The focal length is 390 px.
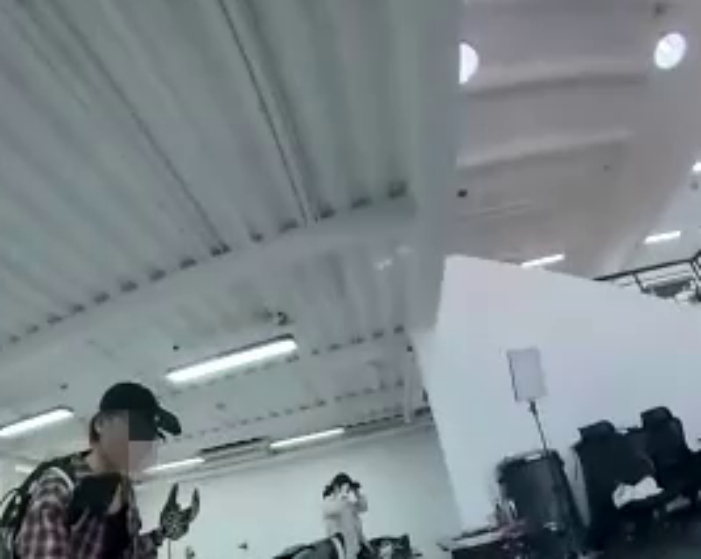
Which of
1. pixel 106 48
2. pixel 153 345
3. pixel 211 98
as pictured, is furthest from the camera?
pixel 153 345

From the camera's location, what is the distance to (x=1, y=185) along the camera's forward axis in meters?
1.748

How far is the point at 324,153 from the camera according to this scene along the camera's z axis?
96.02 inches

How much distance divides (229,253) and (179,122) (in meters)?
1.007

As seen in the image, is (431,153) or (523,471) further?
(523,471)

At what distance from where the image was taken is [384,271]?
11.426 ft

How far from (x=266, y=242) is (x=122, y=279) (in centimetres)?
109.7

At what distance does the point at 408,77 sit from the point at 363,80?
258 millimetres

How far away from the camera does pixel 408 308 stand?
3.930 metres

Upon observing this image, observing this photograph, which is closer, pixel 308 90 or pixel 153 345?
pixel 308 90

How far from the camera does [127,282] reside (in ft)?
8.781

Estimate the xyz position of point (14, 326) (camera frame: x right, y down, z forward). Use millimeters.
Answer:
(-2691, 219, 2533)

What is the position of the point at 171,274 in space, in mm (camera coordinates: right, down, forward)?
(-1273, -84, 2736)

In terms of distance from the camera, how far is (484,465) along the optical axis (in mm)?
3249

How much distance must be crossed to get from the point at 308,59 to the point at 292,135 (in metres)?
0.438

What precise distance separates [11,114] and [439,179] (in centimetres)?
228.0

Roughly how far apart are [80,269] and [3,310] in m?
0.812

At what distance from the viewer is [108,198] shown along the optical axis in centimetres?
213.0

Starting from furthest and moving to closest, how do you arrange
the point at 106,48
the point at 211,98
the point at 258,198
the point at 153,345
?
the point at 153,345, the point at 258,198, the point at 211,98, the point at 106,48

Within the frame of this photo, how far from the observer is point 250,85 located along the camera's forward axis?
1973 millimetres

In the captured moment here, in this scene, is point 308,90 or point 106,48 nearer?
point 106,48

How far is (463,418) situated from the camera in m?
3.493

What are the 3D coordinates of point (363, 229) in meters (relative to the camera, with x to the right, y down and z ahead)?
(0.088, -0.329, 2.731)
